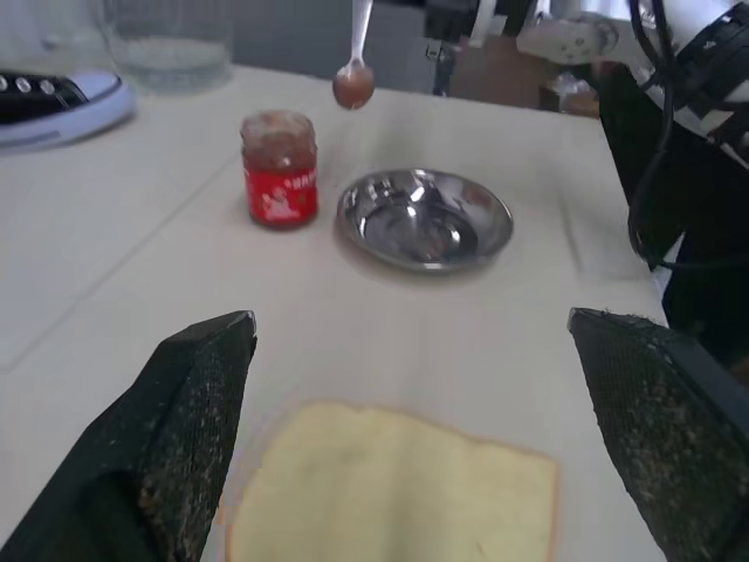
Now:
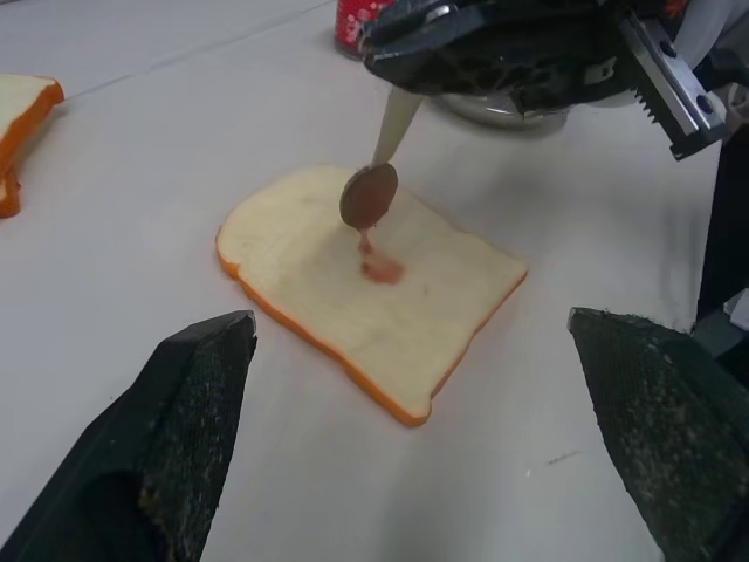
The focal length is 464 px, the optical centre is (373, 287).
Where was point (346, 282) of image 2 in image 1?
out of view
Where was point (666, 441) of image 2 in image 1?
on the gripper
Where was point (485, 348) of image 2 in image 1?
out of view
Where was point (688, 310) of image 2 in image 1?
hidden
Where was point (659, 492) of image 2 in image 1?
on the gripper
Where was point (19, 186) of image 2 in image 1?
out of view
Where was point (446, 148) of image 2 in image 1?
[408, 318]
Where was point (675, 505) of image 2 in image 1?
on the gripper
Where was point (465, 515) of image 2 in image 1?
out of view
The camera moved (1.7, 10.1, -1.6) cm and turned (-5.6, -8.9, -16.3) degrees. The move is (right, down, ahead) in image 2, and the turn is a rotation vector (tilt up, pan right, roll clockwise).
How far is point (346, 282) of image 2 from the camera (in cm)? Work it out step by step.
In image 1: out of view, so can't triangulate
Estimated depth ≈ 21.8 cm
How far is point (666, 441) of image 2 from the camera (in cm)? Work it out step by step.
In image 1: it moves with the camera, so can't triangulate
Estimated depth ≈ 7.0 cm
